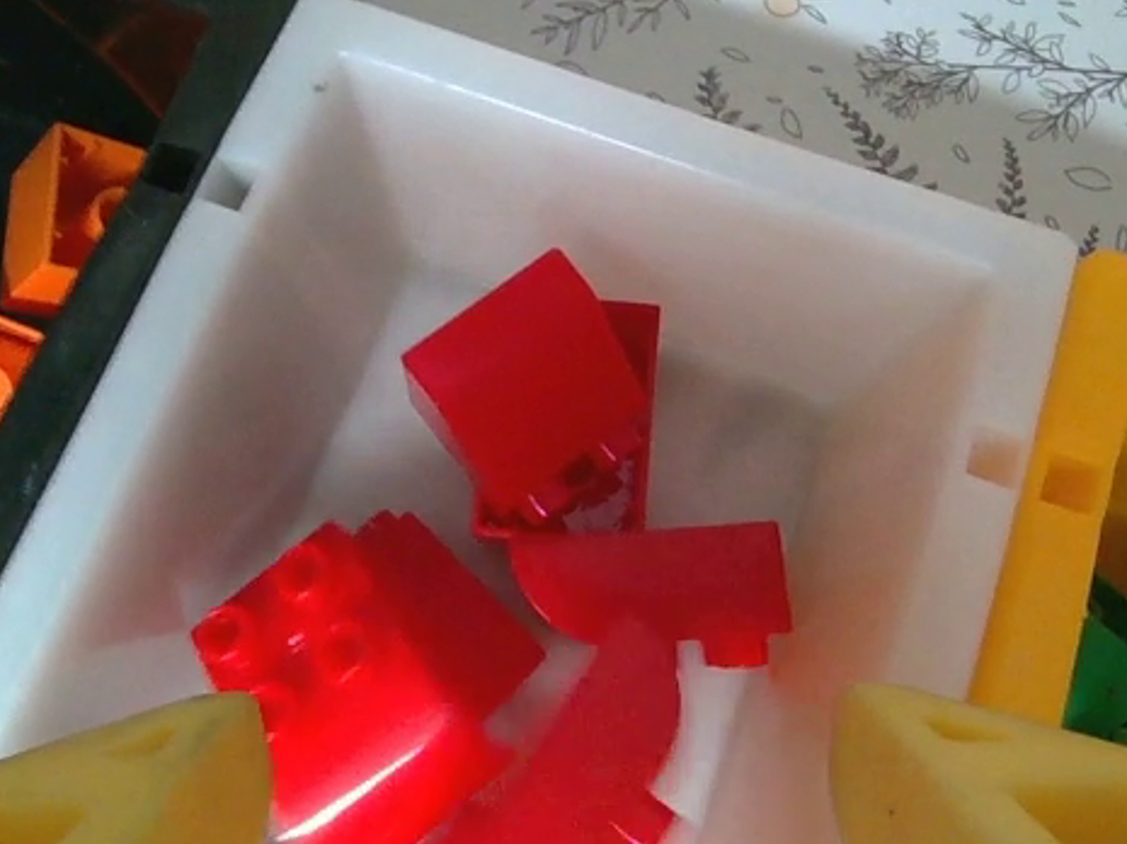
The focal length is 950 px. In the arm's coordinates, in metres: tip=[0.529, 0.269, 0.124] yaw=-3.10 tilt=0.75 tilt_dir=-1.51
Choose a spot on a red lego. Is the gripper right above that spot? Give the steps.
Red lego: at (376, 653)
Spot straight below the gripper: (553, 714)
Gap right in the image: about -0.027 m
Gap up in the image: about 0.009 m
Image right, in the arm's axes = (cos(yaw), sin(yaw)) = (cos(-3.10), sin(-3.10)) = (-0.999, -0.042)
Image up, in the arm's axes = (-sin(yaw), cos(yaw)) = (0.042, -0.999)
Move = gap right * image right + gap up * image up = -0.027 * (-0.999, -0.042) + 0.009 * (0.042, -0.999) = (0.027, -0.008) m
New position = tip + move = (0.529, 0.269) + (0.027, -0.008) = (0.556, 0.261) m
Length of the move = sqrt(0.027^2 + (-0.008)^2) = 0.028 m
Lined up (within 0.02 m)? 0.028 >= 0.02, so no
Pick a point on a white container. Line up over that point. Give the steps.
White container: at (861, 323)
Spot straight below the gripper: (553, 714)
Gap right in the image: about 0.053 m
Gap up in the image: about 0.061 m
Image right, in the arm's axes = (cos(yaw), sin(yaw)) = (cos(-3.10), sin(-3.10)) = (-0.999, -0.042)
Image up, in the arm's axes = (-sin(yaw), cos(yaw)) = (0.042, -0.999)
Move = gap right * image right + gap up * image up = 0.053 * (-0.999, -0.042) + 0.061 * (0.042, -0.999) = (-0.050, -0.063) m
New position = tip + move = (0.529, 0.269) + (-0.050, -0.063) = (0.479, 0.206) m
Length of the move = sqrt((-0.050)^2 + (-0.063)^2) = 0.080 m
Lined up before moving (within 0.02 m)? 0.080 >= 0.02, so no
